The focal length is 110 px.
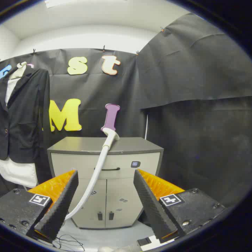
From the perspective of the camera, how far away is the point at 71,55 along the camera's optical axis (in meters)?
0.82

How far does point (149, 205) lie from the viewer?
2.98 inches

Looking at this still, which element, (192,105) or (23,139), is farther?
(192,105)

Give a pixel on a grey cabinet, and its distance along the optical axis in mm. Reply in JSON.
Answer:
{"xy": [105, 182], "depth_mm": 429}

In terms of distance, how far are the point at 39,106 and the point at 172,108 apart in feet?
2.66

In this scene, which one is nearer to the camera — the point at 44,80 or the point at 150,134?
the point at 44,80

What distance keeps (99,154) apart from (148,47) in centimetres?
106.6

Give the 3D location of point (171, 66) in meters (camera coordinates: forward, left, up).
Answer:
(0.590, -0.319, 0.436)

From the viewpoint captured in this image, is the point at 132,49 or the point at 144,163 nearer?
the point at 144,163

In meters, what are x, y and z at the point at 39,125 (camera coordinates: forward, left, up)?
(0.444, 0.428, 0.007)

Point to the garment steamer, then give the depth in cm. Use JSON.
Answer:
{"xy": [110, 135], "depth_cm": 55.9}

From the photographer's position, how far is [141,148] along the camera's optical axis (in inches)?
19.12

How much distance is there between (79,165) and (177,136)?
60.2 centimetres

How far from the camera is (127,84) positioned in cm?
101.7

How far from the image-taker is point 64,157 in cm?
37.9

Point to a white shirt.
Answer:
(17,173)

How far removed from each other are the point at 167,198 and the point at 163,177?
2.725 feet

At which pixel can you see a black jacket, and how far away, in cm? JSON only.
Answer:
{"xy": [19, 115], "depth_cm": 36.9}

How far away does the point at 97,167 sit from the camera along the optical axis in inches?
14.57

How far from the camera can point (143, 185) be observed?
0.10m

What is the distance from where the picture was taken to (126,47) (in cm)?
95.9
